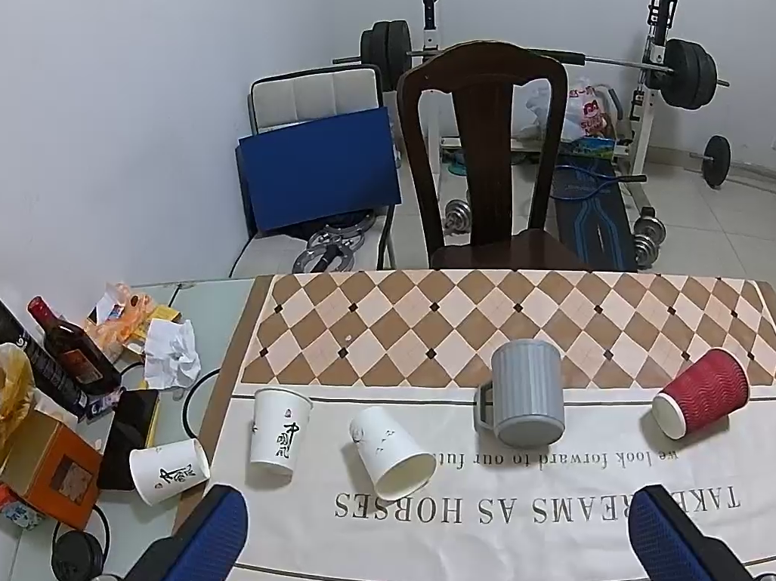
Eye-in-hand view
1. the white paper cup located at (x=400, y=465) broader than 3 cm
yes
2. Find the real distance, not the image one, between the white paper cup located at (x=400, y=465) and the red ribbed paper cup located at (x=715, y=387). I need it in centimetres.
I get 37.5 cm.
3. What would the white paper cup located at (x=400, y=465) measure tip to tip? I need it in centimetres.
Roughly 10.4 cm at its longest.
